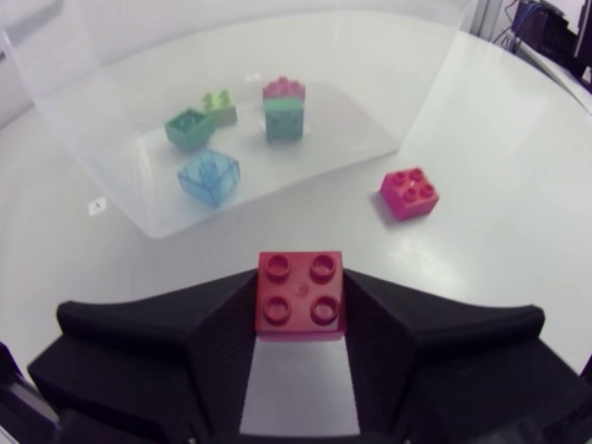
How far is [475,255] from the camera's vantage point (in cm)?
17.5

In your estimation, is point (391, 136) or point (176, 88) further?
point (391, 136)

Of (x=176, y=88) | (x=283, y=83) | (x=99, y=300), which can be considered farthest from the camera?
(x=99, y=300)

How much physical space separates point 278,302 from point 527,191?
27.4 centimetres

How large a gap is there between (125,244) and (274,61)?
0.159 m

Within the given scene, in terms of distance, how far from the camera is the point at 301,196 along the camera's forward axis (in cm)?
20.2

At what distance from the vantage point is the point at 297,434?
0.376 feet

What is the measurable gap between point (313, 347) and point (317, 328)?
0.060m

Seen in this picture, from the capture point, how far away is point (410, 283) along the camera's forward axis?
0.540 ft

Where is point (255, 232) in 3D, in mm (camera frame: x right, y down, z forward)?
(-27, 7, 185)

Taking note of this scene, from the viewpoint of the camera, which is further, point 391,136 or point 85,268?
point 391,136

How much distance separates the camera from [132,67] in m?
0.076

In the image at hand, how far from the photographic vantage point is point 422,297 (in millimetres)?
63

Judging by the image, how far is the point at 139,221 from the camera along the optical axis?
157mm

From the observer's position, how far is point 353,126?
0.178 m

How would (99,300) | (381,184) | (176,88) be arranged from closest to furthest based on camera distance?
(176,88)
(99,300)
(381,184)

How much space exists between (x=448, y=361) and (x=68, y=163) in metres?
0.339

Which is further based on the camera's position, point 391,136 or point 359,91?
point 391,136

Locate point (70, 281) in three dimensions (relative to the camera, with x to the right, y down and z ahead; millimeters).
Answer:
(-166, 48, 154)

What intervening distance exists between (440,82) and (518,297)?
31.6cm

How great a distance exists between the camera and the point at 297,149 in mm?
174

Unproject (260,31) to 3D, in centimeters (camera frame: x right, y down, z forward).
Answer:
(-1.4, -7.4, 9.0)

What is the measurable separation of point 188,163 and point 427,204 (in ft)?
0.518
